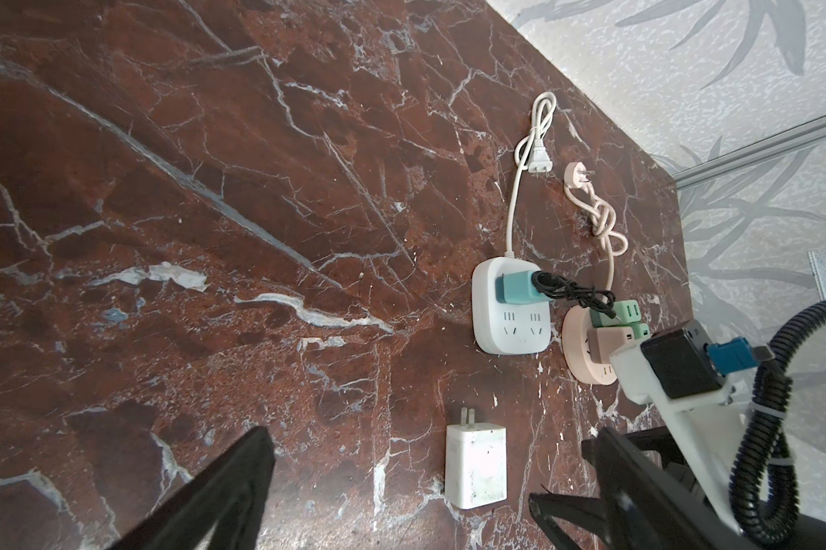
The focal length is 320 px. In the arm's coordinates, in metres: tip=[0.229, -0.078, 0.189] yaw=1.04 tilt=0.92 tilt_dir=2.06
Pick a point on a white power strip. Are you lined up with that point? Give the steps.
White power strip: at (510, 327)
Going straight down, the gripper lands at: (297, 399)
Error right in the picture: about 0.197 m
Error up in the picture: about 0.056 m
Picture right, in the arm's axes = (cos(yaw), sin(yaw)) = (cos(1.04), sin(1.04)) = (0.506, 0.862)
Picture up, in the arm's axes = (-sin(yaw), cos(yaw)) = (-0.862, 0.506)
Move = error right * picture right + error up * picture up = 0.197 * (0.506, 0.862) + 0.056 * (-0.862, 0.506) = (0.051, 0.198) m
Goal = tip + move = (0.229, -0.078) + (0.051, 0.198) = (0.280, 0.120) m
Length of the move = sqrt(0.051^2 + 0.198^2) = 0.204 m
Lined up (within 0.02 m)? 0.204 >= 0.02, so no
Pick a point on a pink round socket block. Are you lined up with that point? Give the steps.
Pink round socket block: at (591, 372)
Going straight down, the gripper lands at: (297, 399)
Error right in the picture: about 0.342 m
Error up in the picture: about 0.012 m
Picture right, in the arm's axes = (cos(yaw), sin(yaw)) = (cos(1.04), sin(1.04)) = (0.506, 0.862)
Picture up, in the arm's axes = (-sin(yaw), cos(yaw)) = (-0.862, 0.506)
Move = error right * picture right + error up * picture up = 0.342 * (0.506, 0.862) + 0.012 * (-0.862, 0.506) = (0.163, 0.301) m
Goal = tip + move = (0.229, -0.078) + (0.163, 0.301) = (0.392, 0.223) m
Length of the move = sqrt(0.163^2 + 0.301^2) = 0.342 m
Lined up (within 0.02 m)? 0.342 >= 0.02, so no
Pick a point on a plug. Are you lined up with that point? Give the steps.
Plug: at (538, 163)
Going straight down, the gripper lands at: (297, 399)
Error right in the picture: about 0.277 m
Error up in the picture: about 0.271 m
Picture right, in the arm's axes = (cos(yaw), sin(yaw)) = (cos(1.04), sin(1.04)) = (0.506, 0.862)
Picture up, in the arm's axes = (-sin(yaw), cos(yaw)) = (-0.862, 0.506)
Move = error right * picture right + error up * picture up = 0.277 * (0.506, 0.862) + 0.271 * (-0.862, 0.506) = (-0.093, 0.376) m
Goal = tip + move = (0.229, -0.078) + (-0.093, 0.376) = (0.136, 0.298) m
Length of the move = sqrt((-0.093)^2 + 0.376^2) = 0.387 m
Lined up (within 0.02 m)? 0.387 >= 0.02, so no
